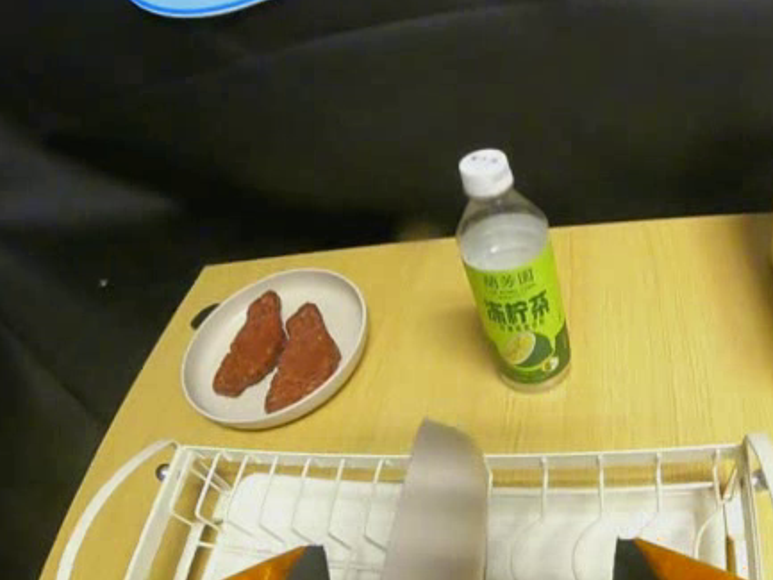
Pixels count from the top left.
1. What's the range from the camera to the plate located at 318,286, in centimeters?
59.8 cm
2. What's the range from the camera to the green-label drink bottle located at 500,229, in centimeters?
35.3 cm
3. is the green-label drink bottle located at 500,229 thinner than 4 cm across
nope
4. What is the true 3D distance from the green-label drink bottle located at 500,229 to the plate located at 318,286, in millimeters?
305 mm
